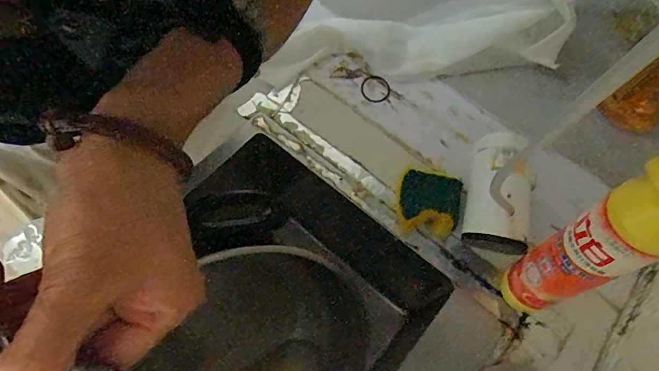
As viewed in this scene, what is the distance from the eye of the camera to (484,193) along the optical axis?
47.0cm

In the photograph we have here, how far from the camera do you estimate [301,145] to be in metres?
0.530

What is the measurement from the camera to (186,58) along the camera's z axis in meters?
0.231

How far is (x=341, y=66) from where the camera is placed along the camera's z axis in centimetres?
58.7

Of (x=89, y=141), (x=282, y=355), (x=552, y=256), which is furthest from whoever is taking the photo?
(x=282, y=355)

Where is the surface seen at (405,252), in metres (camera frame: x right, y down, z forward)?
(0.088, 0.077, 0.482)

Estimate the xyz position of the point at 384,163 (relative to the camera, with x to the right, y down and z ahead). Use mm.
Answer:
(68, -27, 518)

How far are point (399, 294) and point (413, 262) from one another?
48 mm

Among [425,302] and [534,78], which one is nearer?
[425,302]

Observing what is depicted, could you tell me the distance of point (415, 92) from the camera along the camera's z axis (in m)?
0.574

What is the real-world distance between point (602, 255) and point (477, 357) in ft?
0.639

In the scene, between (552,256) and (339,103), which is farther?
(339,103)

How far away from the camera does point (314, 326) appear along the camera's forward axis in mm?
543

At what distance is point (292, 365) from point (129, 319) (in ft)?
1.294

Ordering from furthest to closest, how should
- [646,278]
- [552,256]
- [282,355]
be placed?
1. [282,355]
2. [646,278]
3. [552,256]

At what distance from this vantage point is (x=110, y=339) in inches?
7.05

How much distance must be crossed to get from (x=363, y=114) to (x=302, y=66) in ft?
0.373

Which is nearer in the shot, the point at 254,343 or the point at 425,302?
the point at 425,302

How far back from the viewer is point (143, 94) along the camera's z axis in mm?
234

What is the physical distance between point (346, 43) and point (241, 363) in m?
0.456

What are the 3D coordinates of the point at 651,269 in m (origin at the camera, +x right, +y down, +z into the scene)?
(0.351, 0.092, 0.456)

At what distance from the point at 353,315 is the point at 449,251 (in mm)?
151

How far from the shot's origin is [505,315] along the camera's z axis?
44.3 cm
